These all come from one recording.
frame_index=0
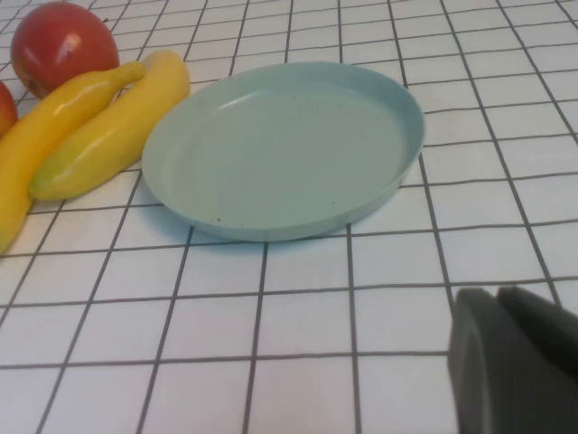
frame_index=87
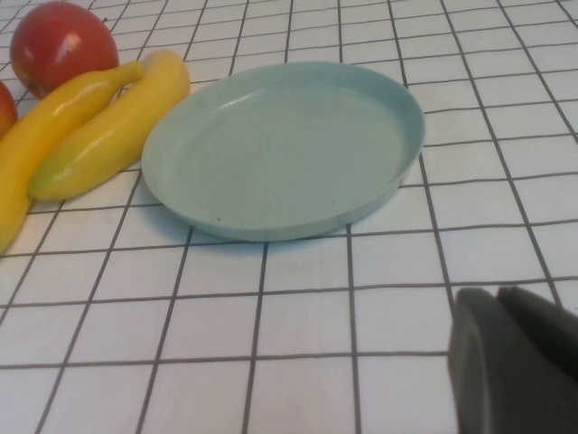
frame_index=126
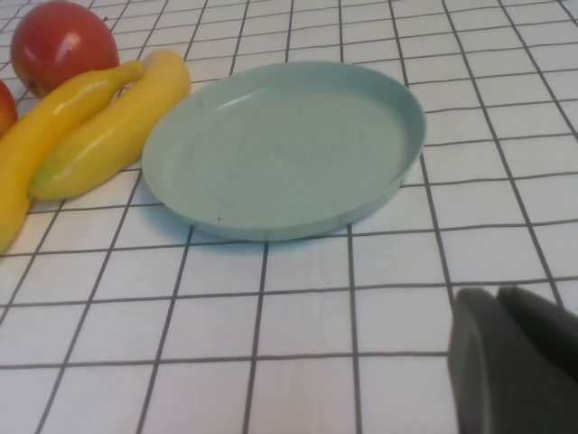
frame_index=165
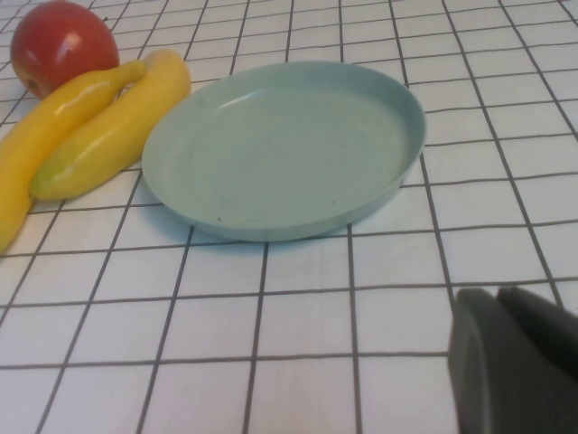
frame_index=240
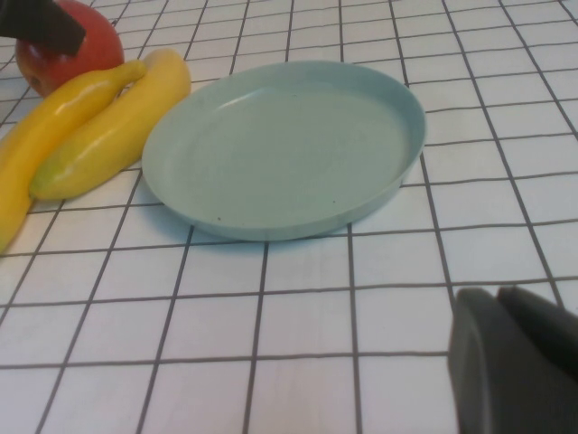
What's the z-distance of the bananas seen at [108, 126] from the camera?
about 14.6 in
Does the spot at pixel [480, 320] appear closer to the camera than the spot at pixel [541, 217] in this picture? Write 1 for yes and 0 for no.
1
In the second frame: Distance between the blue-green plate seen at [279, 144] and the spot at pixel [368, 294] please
about 5.7 in
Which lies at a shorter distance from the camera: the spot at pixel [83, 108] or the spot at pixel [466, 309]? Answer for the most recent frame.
the spot at pixel [466, 309]
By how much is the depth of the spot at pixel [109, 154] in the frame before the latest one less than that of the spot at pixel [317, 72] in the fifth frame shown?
2.2 in
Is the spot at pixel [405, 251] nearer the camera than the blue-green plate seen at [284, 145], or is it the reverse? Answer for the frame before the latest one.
the spot at pixel [405, 251]
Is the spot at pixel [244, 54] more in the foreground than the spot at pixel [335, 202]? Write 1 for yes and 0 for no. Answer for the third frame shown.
0
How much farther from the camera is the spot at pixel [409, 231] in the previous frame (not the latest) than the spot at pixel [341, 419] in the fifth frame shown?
3.0 in
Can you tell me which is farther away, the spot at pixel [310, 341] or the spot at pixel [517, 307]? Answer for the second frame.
the spot at pixel [310, 341]
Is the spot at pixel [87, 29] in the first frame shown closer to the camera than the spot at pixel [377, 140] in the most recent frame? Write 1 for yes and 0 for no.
0
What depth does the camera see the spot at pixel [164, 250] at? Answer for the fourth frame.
about 12.7 in
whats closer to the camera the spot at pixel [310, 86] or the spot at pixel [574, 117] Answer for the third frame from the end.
the spot at pixel [574, 117]
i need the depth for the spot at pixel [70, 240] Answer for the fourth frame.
about 13.4 in
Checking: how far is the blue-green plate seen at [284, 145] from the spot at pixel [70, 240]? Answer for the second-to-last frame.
about 6.0 in
